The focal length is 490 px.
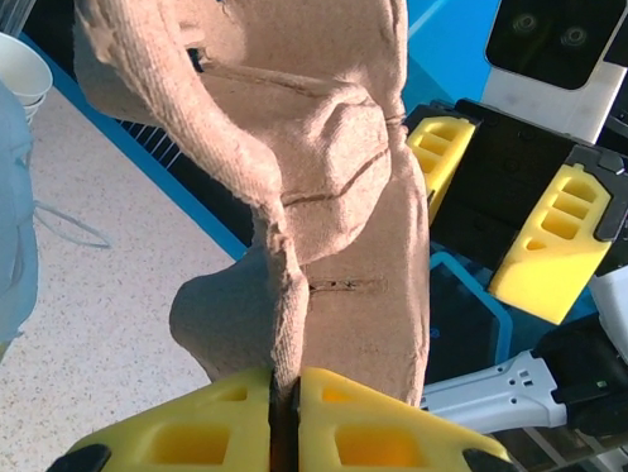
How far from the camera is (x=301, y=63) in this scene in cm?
10.3

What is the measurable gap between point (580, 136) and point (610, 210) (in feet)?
0.171

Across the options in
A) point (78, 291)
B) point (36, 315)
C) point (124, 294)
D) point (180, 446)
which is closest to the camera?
point (180, 446)

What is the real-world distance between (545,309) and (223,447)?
13.6cm

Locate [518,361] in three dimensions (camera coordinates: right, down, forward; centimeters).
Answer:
(20.6, 12.6, 51.7)

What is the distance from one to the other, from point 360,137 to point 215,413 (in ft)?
0.179

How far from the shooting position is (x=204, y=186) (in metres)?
0.835

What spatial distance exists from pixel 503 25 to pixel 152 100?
0.604ft

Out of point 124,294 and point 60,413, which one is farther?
point 124,294

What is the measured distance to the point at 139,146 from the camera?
82.2 cm

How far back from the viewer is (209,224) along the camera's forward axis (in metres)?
0.824

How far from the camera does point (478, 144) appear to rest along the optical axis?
22.2 cm

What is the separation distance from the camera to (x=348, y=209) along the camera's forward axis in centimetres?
9.1

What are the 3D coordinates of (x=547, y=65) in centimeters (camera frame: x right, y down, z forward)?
(9.4, -6.9, 20.1)

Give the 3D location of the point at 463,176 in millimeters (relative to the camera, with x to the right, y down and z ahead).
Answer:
(68, -27, 230)

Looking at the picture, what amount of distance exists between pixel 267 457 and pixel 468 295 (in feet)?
2.581

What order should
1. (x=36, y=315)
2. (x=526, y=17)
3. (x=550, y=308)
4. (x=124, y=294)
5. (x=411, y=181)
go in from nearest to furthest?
(x=411, y=181) → (x=550, y=308) → (x=526, y=17) → (x=36, y=315) → (x=124, y=294)

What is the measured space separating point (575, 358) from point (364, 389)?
1.584 feet

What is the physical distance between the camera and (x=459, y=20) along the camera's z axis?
63.0 cm

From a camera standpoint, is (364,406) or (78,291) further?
(78,291)

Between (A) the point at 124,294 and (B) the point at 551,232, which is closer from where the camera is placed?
(B) the point at 551,232

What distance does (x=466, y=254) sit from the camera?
23.8cm

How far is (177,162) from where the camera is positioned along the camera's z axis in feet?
2.715
